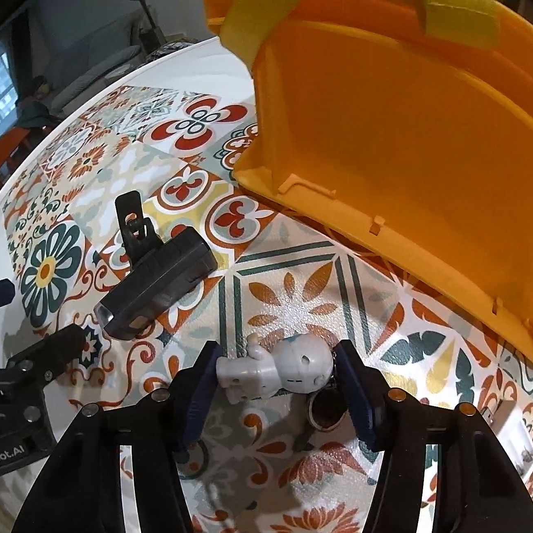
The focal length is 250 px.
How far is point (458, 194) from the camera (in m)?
0.083
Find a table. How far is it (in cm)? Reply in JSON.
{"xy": [315, 299], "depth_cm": 13.7}
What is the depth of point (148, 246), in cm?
12.0
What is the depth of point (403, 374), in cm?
12.0
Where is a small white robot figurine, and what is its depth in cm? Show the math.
Location: (274, 369)
Endpoints: (216, 372), (332, 356)
Span in the image = √((332 − 216)² + (372 − 356)²) = 117 px
Physical span ≈ 4.9 cm
Distance from the camera = focal length × physical span / span in the image = 250 × 4.9 / 117 = 10.5 cm
